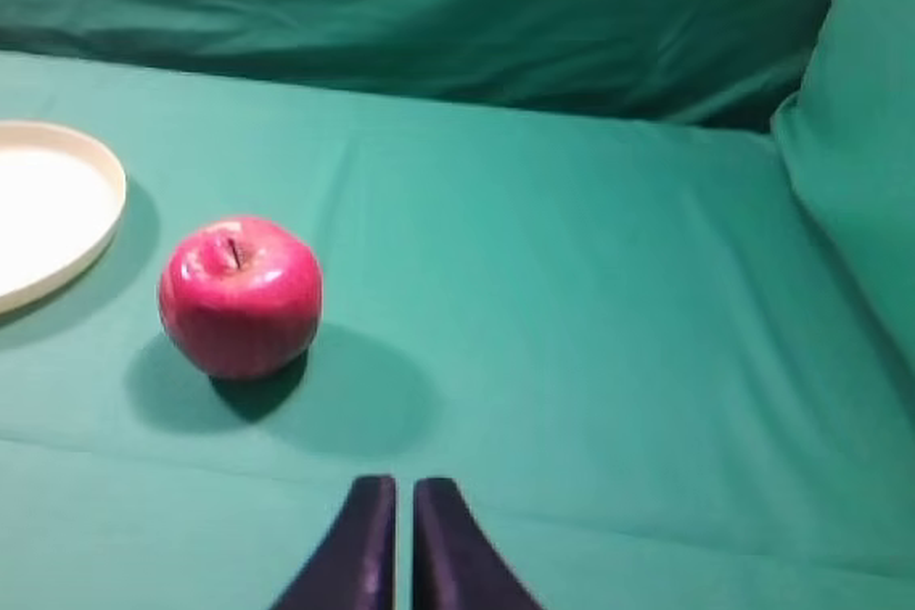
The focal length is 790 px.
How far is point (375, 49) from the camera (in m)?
0.64
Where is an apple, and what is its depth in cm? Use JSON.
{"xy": [242, 284], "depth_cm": 36.2}
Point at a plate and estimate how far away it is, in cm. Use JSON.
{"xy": [2, 210], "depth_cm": 49.7}
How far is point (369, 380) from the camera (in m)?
0.41
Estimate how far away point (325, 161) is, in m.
0.55
